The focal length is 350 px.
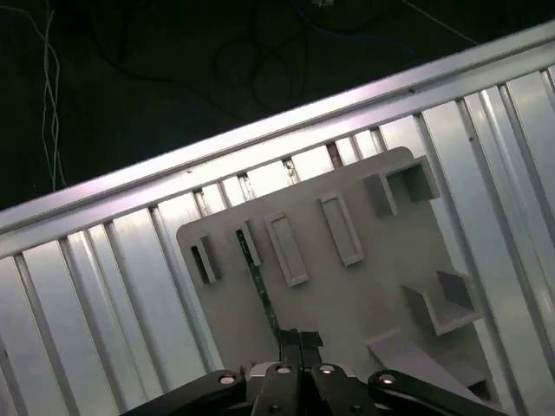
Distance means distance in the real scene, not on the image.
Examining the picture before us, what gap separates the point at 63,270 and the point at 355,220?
0.247 metres

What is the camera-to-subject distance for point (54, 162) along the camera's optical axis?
109.8cm

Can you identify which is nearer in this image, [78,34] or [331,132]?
[331,132]

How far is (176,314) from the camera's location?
0.943ft

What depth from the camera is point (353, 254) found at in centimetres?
27.3

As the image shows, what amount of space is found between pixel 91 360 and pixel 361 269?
237 millimetres

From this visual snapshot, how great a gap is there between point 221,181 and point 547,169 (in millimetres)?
283

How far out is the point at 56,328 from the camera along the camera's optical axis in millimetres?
284

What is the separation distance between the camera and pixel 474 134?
0.298 meters

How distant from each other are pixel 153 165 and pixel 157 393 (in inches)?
7.51

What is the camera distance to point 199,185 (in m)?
0.289

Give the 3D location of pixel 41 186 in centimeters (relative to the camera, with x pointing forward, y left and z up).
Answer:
(109.4, 75.6, 8.5)

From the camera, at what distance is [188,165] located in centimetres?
29.3

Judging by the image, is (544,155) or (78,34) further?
(78,34)

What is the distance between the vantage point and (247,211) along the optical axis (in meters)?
0.282

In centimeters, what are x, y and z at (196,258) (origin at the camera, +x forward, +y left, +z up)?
(26.1, 6.0, -3.5)

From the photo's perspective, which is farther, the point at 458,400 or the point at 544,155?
the point at 544,155
